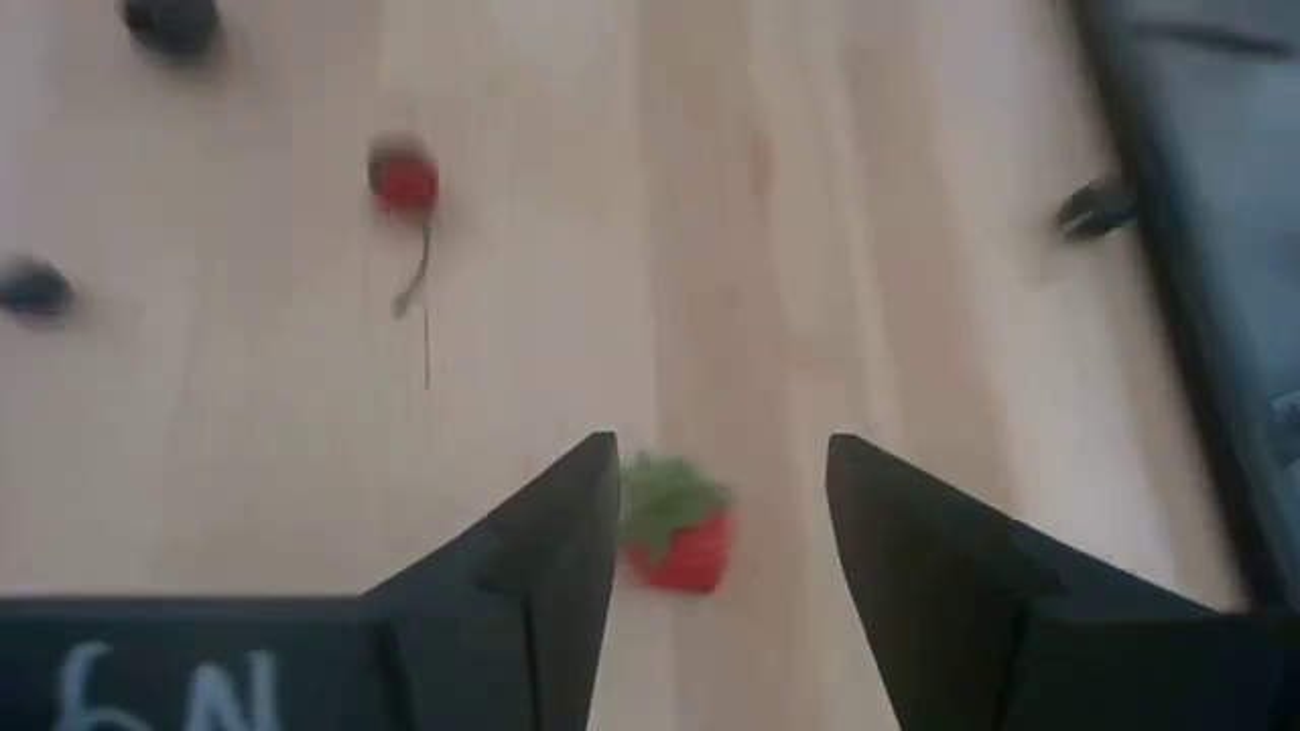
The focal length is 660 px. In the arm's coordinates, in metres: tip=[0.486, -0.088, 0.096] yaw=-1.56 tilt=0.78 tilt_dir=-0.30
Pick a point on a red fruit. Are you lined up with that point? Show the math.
Red fruit: pixel (687, 571)
Going straight down, the gripper lands at: (585, 542)
Error right in the image ≈ 0.028 m
Error up in the image ≈ -0.008 m
Image right, in the arm's axes = (cos(yaw), sin(yaw)) = (cos(-1.56), sin(-1.56)) = (0.011, -1.000)
Image up, in the arm's axes = (-sin(yaw), cos(yaw)) = (1.000, 0.011)
Move = error right × image right + error up × image up = 0.028 × (0.011, -1.000) + (-0.008) × (1.000, 0.011) = (-0.008, -0.028) m
Goal = tip + move = (0.486, -0.088) + (-0.008, -0.028) = (0.478, -0.116) m
Length of the move = √((-0.008)² + (-0.028)²) = 0.029 m
Lined up (within 0.02 m)? 0.029 ≥ 0.02, so no
